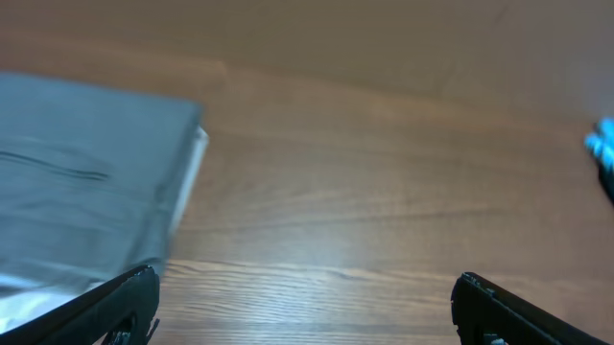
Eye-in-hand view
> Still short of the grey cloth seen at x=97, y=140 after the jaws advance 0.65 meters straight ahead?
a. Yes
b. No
b
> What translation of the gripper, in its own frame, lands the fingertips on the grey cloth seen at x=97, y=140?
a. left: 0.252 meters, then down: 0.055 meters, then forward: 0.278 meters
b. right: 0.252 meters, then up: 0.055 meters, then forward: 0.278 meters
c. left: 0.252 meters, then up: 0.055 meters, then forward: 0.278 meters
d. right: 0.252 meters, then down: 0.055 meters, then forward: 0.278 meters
a
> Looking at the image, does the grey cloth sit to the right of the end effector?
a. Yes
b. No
b
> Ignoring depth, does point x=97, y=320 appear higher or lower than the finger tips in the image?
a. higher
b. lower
b
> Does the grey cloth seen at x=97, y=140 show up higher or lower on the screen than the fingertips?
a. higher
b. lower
a
